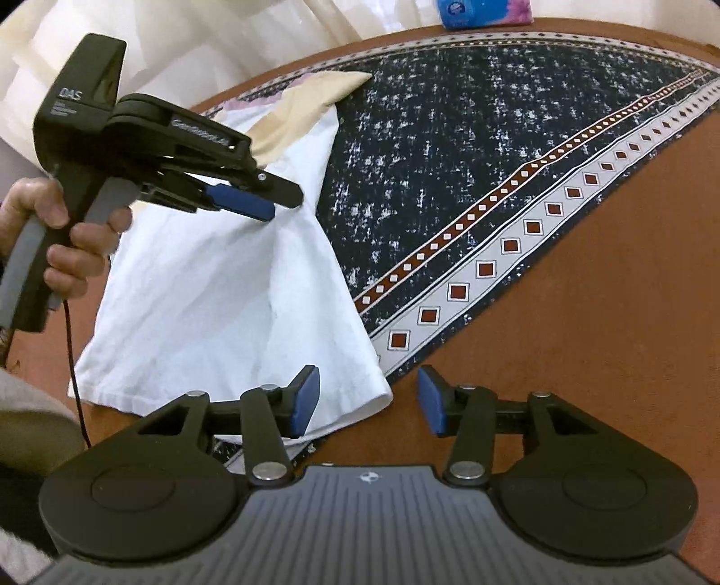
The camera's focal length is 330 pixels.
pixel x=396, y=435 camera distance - 6.3 in
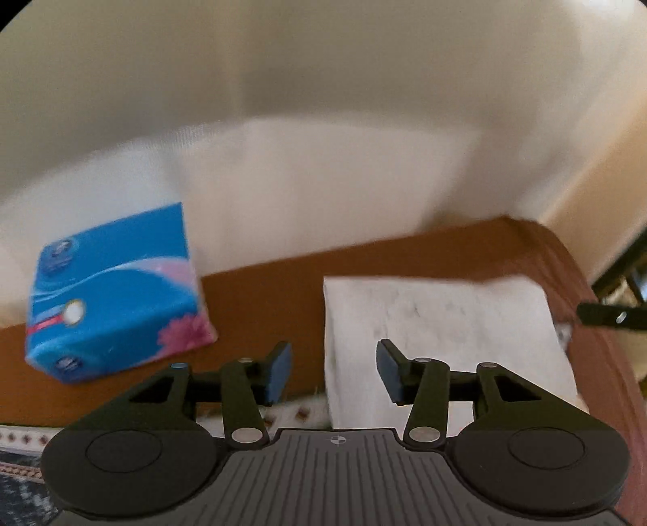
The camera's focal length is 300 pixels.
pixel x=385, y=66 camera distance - 6.1 in
